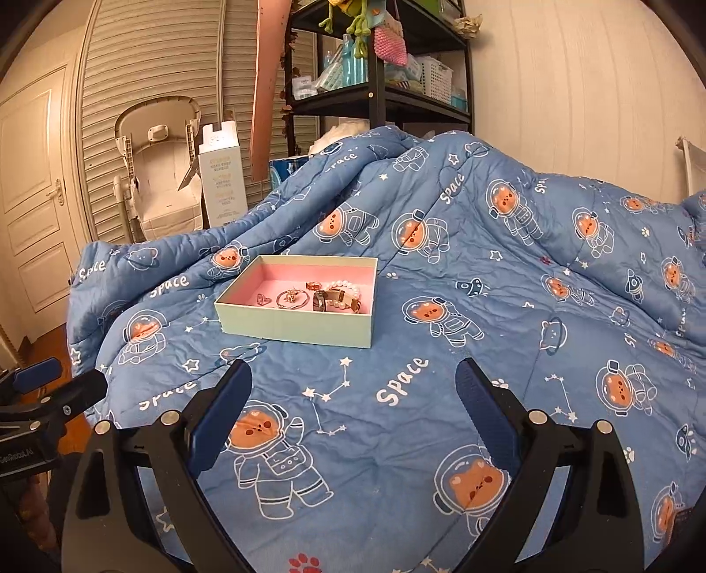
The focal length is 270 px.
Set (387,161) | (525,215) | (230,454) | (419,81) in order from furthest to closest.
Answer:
(419,81) > (387,161) > (525,215) > (230,454)

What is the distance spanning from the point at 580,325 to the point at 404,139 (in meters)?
0.68

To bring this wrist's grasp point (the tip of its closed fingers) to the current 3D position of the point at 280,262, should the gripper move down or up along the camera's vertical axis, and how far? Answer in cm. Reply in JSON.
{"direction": "up", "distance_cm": 7.4}

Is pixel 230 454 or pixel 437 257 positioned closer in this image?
pixel 230 454

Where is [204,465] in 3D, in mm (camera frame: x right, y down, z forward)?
(-45, 56, 60)

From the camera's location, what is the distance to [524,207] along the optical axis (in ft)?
1.39

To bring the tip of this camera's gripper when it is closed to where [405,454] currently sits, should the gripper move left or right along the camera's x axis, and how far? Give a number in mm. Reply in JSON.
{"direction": "right", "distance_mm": 43}

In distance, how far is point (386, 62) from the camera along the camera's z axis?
621 mm

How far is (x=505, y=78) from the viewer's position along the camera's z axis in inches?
35.36

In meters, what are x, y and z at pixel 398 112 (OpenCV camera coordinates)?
(0.197, -0.734, 0.981)

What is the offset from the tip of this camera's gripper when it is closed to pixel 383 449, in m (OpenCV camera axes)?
(0.025, 0.102, 0.066)

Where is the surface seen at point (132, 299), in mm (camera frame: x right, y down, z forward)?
(-365, 24, 342)

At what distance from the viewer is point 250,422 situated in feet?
0.70

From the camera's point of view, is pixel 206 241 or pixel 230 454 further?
pixel 206 241

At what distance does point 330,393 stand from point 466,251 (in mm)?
347

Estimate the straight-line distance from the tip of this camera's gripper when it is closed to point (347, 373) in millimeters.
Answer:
160

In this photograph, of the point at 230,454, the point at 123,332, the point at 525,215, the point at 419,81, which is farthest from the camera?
the point at 419,81

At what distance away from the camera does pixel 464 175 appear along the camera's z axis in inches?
17.85

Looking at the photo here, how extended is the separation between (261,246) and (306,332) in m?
0.23

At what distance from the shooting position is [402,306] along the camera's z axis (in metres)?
0.39

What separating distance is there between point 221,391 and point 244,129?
1.77m

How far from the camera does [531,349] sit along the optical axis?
280 mm

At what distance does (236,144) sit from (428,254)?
55.6 cm

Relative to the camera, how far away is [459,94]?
103.8cm

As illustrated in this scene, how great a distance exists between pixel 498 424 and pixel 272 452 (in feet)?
0.63

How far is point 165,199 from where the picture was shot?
1.10 metres
